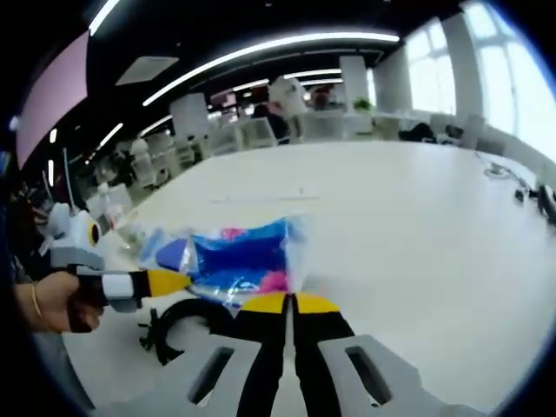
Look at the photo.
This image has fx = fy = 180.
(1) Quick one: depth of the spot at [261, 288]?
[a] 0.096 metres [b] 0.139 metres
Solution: b
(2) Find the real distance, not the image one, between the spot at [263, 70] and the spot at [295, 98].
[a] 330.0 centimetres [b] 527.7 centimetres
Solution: a
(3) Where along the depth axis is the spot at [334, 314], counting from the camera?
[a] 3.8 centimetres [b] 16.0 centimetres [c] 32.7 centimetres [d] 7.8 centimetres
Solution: d
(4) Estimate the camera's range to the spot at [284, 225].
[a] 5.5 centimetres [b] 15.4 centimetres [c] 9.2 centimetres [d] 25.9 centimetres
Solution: b
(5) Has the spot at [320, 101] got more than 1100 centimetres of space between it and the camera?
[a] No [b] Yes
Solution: a
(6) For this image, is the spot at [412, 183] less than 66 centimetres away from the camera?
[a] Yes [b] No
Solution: a
